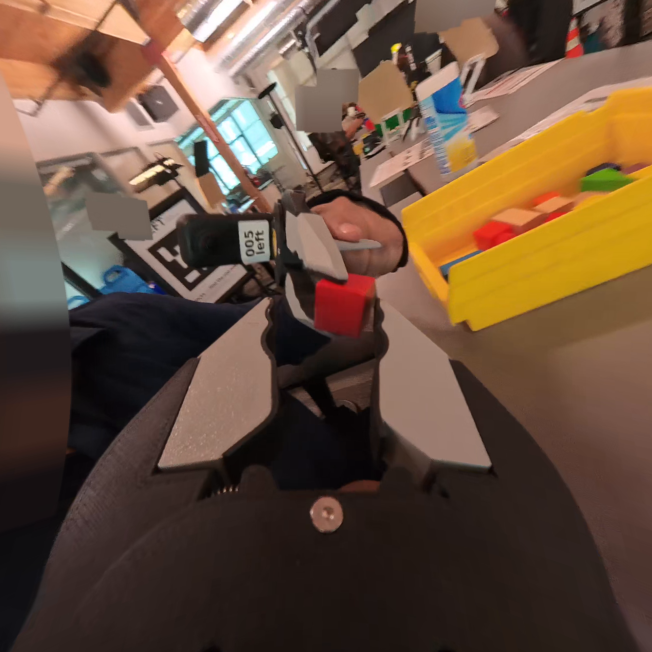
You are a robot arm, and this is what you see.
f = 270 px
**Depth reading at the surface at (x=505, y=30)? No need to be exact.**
5 ft from the camera.

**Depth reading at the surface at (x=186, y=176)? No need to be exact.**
14 ft from the camera.

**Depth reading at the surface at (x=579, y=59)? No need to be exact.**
3 ft from the camera.

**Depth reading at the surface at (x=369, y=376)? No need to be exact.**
5 ft from the camera.

